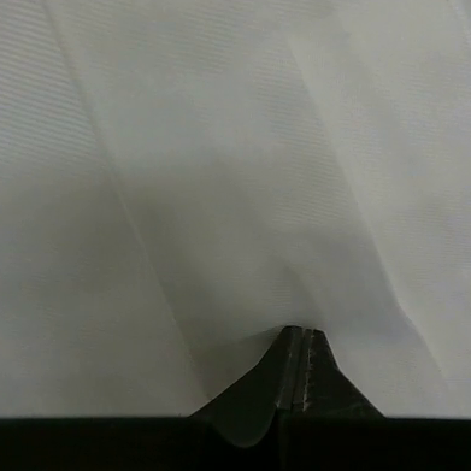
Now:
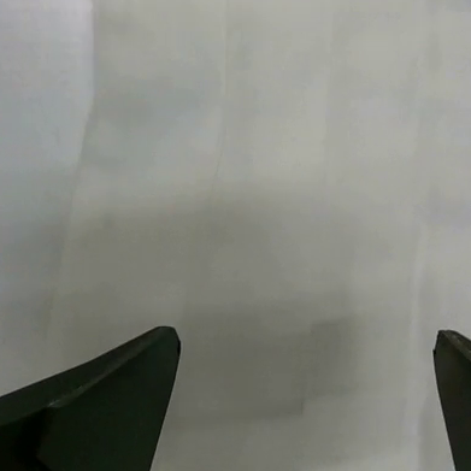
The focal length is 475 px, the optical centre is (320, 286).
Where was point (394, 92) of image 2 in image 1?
out of view
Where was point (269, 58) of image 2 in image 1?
out of view
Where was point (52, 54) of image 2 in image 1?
out of view
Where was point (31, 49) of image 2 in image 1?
out of view
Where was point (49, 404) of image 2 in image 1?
on the gripper
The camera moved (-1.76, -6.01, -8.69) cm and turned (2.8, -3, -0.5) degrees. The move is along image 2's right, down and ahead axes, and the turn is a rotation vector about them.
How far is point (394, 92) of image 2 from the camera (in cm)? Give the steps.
In image 1: out of view, so can't triangulate
Estimated depth ≈ 18.3 cm
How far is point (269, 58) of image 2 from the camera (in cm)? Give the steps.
In image 1: out of view, so can't triangulate
Estimated depth ≈ 16.6 cm
